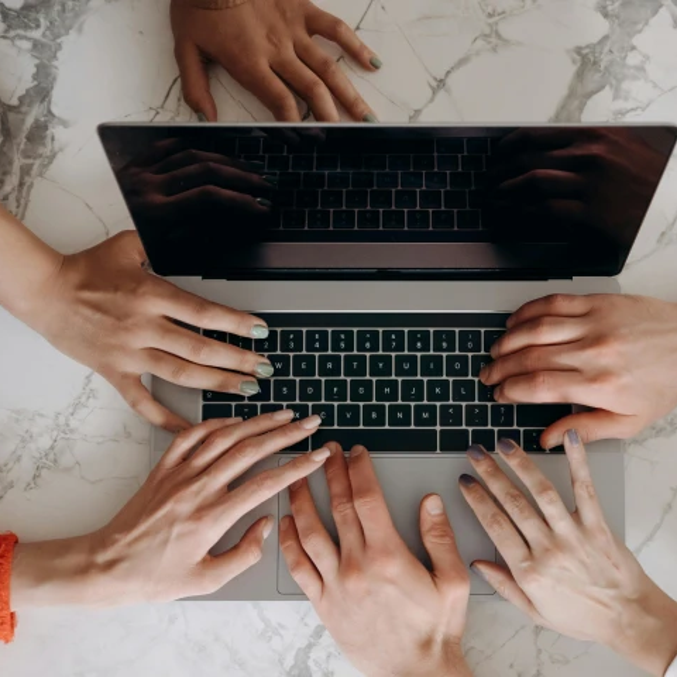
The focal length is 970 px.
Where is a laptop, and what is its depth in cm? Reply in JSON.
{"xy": [387, 284], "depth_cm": 71.9}
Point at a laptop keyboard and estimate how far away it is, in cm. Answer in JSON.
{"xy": [385, 381], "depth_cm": 71.9}
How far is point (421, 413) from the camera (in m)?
0.718
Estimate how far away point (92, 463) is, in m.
0.751
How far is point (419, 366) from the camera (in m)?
0.718
